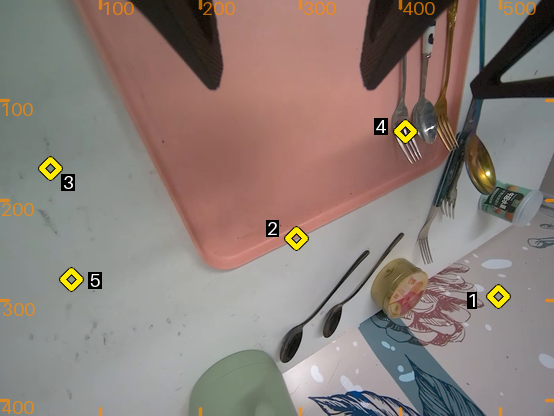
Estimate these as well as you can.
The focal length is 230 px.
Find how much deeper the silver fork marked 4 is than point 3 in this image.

0.105 m

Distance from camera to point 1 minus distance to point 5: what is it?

0.229 m

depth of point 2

0.307 m

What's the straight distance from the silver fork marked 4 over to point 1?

0.431 m

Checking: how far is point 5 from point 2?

0.226 m

